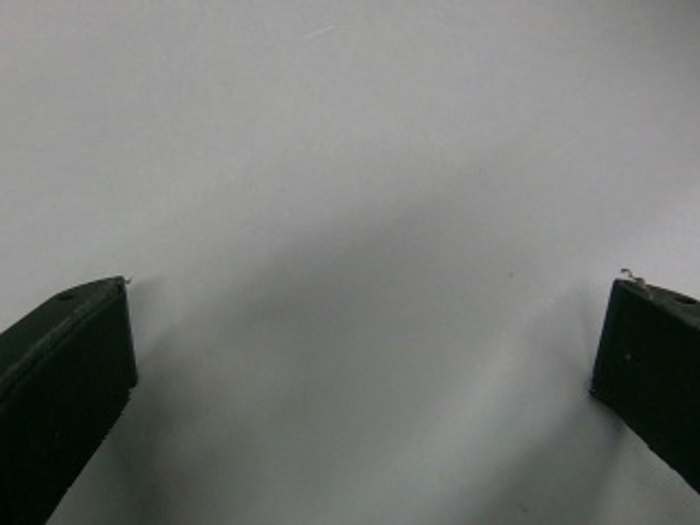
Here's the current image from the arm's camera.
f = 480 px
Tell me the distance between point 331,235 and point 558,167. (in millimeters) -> 66 millimeters
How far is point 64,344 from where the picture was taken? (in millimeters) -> 65 millimeters
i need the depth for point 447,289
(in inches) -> 4.5 inches
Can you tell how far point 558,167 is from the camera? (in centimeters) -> 13.4 centimeters
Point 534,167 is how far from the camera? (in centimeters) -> 13.4 centimeters
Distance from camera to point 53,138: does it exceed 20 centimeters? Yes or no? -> no
